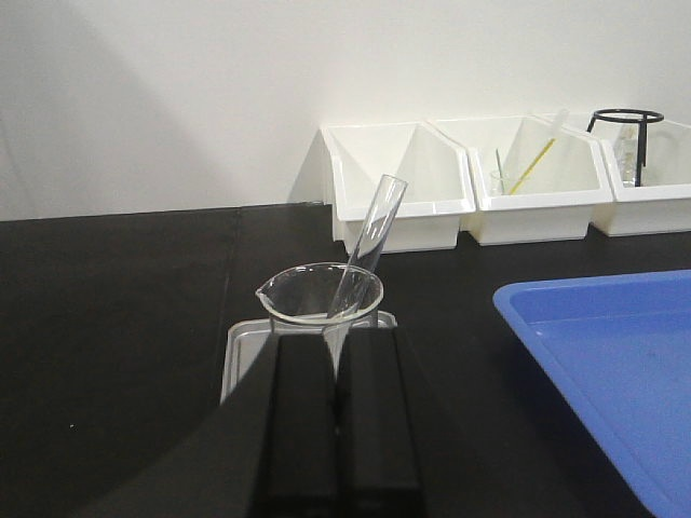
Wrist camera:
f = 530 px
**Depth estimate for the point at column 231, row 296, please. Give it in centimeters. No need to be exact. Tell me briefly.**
Somewhere near 53cm.

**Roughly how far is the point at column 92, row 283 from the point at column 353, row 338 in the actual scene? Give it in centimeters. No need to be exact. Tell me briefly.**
Just about 53cm.

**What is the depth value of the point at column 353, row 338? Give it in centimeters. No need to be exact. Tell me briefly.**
Approximately 10cm.

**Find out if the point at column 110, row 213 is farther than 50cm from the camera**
Yep

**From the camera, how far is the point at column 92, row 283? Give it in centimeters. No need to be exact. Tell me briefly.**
Estimated at 57cm.

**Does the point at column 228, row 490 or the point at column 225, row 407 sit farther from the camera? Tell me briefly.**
It would be the point at column 225, row 407.

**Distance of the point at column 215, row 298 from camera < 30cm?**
Nope

